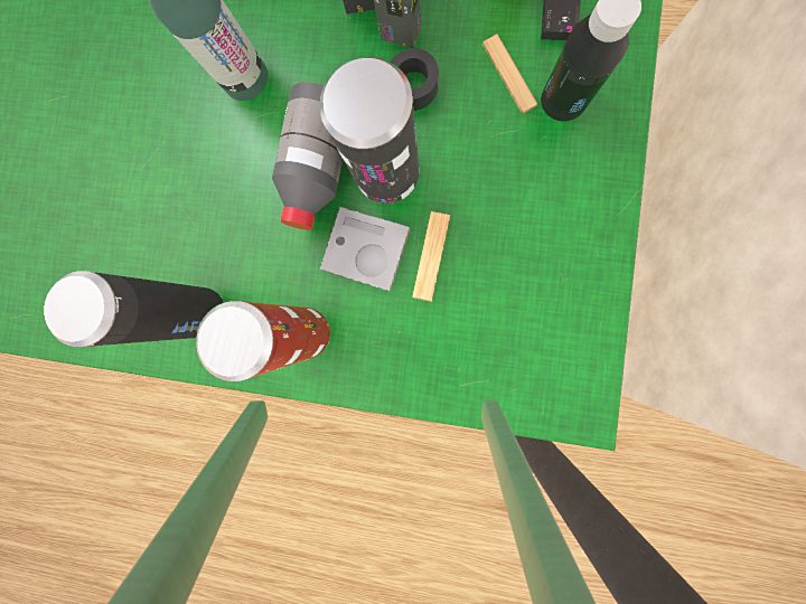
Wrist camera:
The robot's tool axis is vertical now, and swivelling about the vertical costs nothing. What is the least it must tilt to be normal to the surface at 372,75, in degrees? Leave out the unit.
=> 0
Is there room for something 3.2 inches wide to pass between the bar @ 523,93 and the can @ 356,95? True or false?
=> True
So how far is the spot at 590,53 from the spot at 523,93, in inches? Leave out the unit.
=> 3.3
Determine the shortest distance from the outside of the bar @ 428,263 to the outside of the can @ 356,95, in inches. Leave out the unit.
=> 1.3
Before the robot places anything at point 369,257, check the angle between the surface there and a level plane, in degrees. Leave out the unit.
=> 0
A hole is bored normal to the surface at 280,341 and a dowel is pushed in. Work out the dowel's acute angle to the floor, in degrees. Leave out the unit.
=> 0
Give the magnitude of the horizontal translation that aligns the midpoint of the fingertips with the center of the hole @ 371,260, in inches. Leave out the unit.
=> 4.0
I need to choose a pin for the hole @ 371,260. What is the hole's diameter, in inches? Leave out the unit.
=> 1.3
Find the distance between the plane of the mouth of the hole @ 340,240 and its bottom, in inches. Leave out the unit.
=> 0.3
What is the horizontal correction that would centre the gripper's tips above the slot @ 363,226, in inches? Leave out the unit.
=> 5.4
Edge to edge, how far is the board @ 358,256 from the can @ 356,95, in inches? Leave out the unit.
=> 0.7
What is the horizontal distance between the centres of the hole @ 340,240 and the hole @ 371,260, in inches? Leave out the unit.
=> 1.5
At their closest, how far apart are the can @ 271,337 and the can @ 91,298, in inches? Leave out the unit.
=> 2.4
